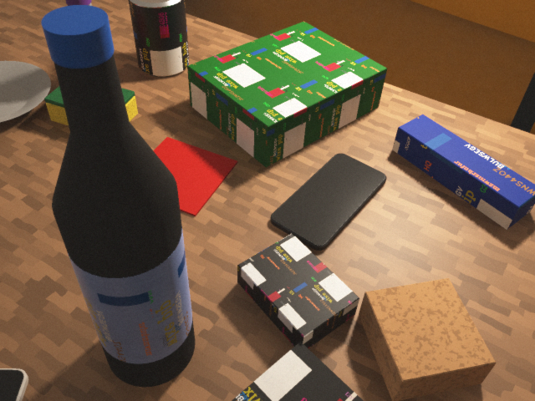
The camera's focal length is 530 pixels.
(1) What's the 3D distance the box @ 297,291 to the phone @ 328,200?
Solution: around 14.3 centimetres
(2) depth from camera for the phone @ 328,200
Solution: around 58.3 centimetres
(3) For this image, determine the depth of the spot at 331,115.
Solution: around 65.8 centimetres
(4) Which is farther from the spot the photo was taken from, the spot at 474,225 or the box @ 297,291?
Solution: the spot at 474,225
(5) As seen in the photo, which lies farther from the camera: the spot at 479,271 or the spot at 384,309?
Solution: the spot at 479,271
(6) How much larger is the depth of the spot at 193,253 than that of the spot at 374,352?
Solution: around 7.2 centimetres
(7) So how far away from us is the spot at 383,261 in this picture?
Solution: around 53.6 centimetres
